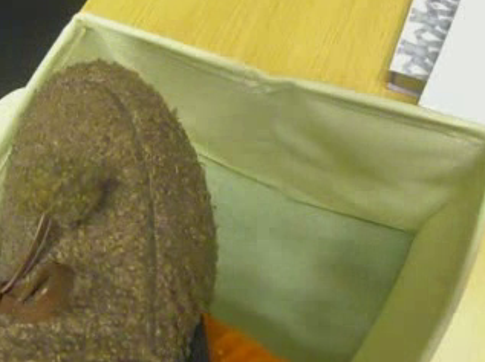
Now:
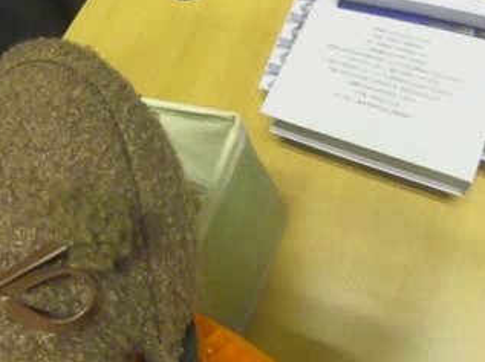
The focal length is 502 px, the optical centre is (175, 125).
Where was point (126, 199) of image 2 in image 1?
moved
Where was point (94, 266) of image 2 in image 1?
moved
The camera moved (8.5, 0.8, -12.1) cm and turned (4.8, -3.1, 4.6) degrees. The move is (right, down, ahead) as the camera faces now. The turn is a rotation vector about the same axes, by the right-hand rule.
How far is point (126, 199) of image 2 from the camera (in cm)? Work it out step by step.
Same point in image 1: it moved, so can't triangulate
Estimated depth ≈ 12.5 cm
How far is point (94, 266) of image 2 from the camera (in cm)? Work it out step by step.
Same point in image 1: it moved, so can't triangulate
Estimated depth ≈ 11.4 cm
